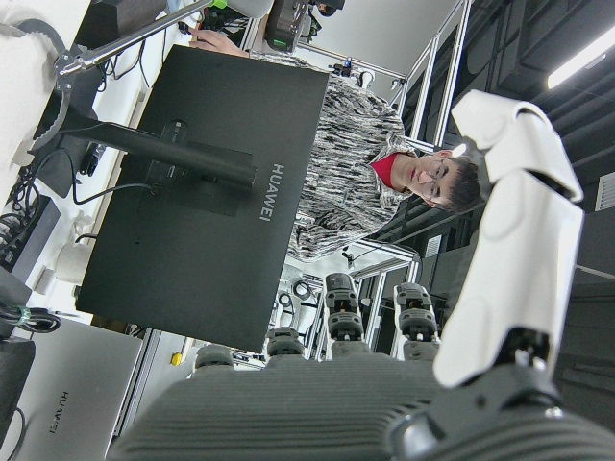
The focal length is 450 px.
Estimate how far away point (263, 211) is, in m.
0.762
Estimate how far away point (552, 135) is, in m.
0.187
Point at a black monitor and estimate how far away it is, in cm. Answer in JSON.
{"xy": [186, 261], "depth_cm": 73.9}
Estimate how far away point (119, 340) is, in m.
0.818
